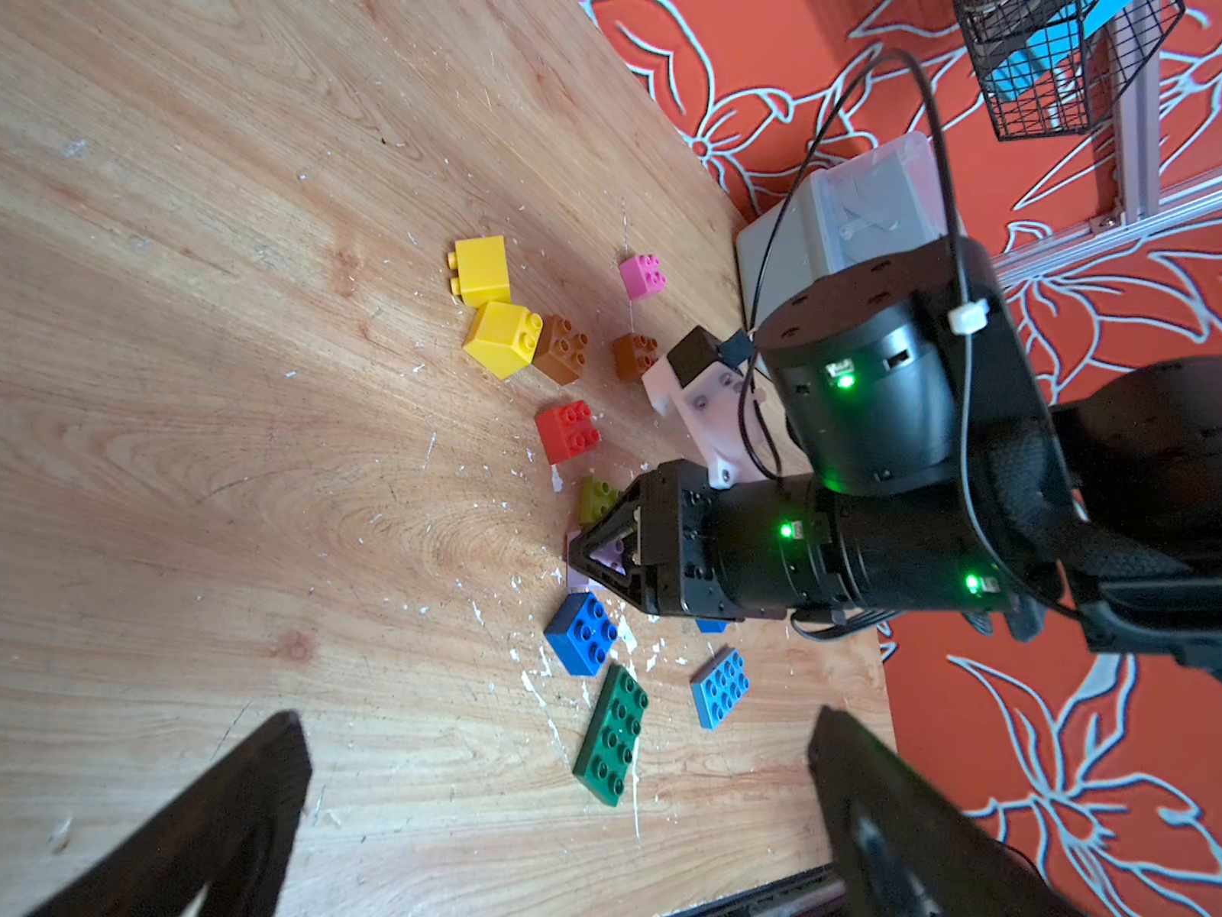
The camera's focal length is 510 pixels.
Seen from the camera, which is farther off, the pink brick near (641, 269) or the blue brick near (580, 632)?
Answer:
the pink brick
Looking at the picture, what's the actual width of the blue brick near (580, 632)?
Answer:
3.8 centimetres
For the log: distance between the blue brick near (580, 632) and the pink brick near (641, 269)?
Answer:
29.2 centimetres
